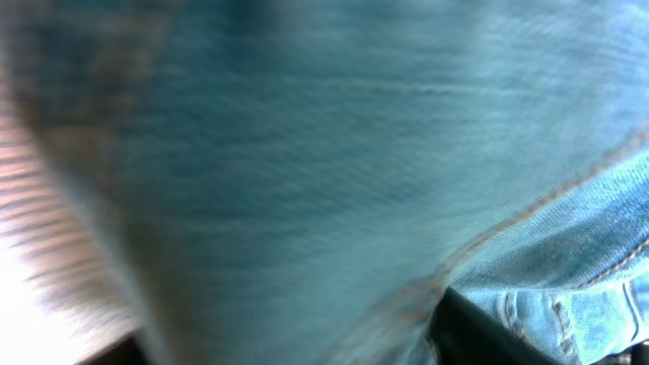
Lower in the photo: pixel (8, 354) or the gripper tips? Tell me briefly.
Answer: Pixel (8, 354) is lower in the photo.
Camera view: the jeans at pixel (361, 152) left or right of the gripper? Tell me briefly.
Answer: Pretty sure it's right.
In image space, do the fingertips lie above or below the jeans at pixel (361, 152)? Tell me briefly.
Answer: In the camera image, the fingertips are below the jeans at pixel (361, 152).
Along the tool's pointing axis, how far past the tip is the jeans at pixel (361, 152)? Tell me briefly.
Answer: I'd say 30 millimeters.
